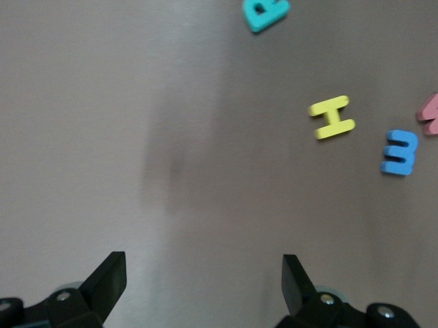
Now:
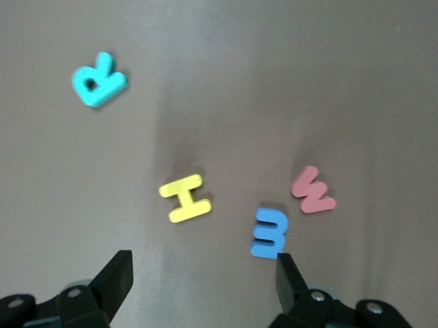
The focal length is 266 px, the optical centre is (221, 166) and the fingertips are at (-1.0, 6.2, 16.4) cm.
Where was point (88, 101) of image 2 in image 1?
[256, 23]
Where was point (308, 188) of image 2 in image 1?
[435, 112]
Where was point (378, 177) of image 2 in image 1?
out of view
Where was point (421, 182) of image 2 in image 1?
out of view
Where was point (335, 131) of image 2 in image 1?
out of view
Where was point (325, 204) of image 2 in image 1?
out of view
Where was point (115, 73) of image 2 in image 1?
[281, 1]
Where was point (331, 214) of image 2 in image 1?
out of view
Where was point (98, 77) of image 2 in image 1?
[266, 3]
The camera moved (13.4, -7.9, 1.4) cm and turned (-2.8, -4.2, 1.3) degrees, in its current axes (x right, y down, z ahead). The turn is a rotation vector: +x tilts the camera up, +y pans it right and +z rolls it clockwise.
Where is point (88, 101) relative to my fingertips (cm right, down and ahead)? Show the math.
Same point in image 1: (256, 23)
Lens distortion: small
Corrected for the turn = (256, 23) rotated by (2.8, 4.2, -1.3) degrees = (274, 3)
Shift in x = 274 - 88 = 186 px
Pixels from centre = 274 - 221 = 53 px
Depth = (focal length * move right - pixels from centre * move ahead) / shift = (266 * 13.4 - 53 * 1.4) / 186 = (3564.4 - 74.2) / 186 = 3490.2 / 186 = 18.8 cm
Right of the camera = (x - centre x) * depth / focal length = (88 - 221) * 18.8 / 266 = -9.4 cm
Down from the camera = (y - centre y) * depth / focal length = (101 - 166) * 18.8 / 266 = -4.6 cm
Offset = (right, down, depth) - fingertips = (-9.4, -4.6, 18.8) - (-1.0, 6.2, 16.4) = (-8.4, -10.8, 2.4) cm
Is that point where the fingertips would close? no
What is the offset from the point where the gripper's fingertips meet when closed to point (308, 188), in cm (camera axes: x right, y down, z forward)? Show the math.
Same point in image 1: (435, 112)
Lens distortion: small
Corrected for the turn = (435, 112) rotated by (2.8, 4.2, -1.3) degrees = (471, 89)
Shift in x = 471 - 308 = 163 px
Pixels from centre = 471 - 221 = 250 px
Depth = (focal length * move right - pixels from centre * move ahead) / shift = (266 * 13.4 - 250 * 1.4) / 163 = (3564.4 - 350) / 163 = 3214.4 / 163 = 19.7 cm
Right of the camera = (x - centre x) * depth / focal length = (308 - 221) * 19.7 / 266 = 6.4 cm
Down from the camera = (y - centre y) * depth / focal length = (188 - 166) * 19.7 / 266 = 1.6 cm
Offset = (right, down, depth) - fingertips = (6.4, 1.6, 19.7) - (-1.0, 6.2, 16.4) = (7.4, -4.6, 3.3) cm
Is that point where the fingertips would close? no
